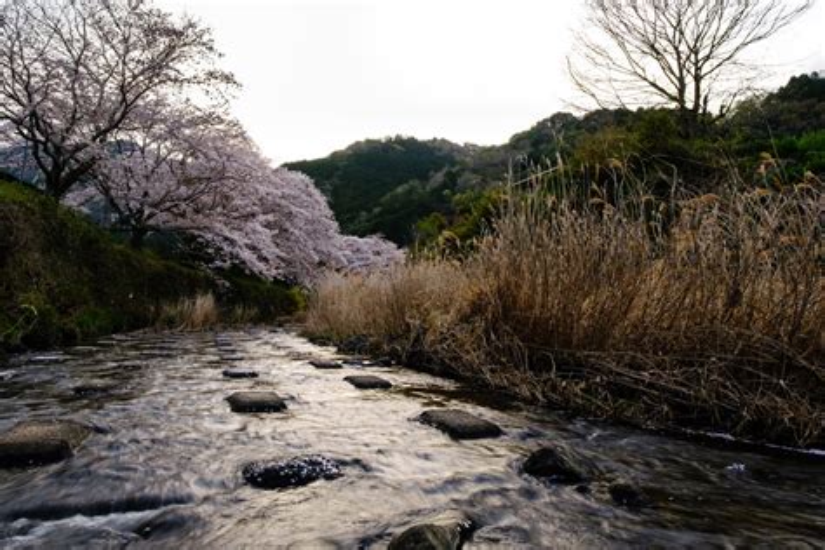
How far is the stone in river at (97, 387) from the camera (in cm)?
365.0
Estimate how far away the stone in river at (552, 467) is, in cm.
214.5
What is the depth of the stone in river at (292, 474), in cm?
205.3
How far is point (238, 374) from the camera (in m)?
4.551
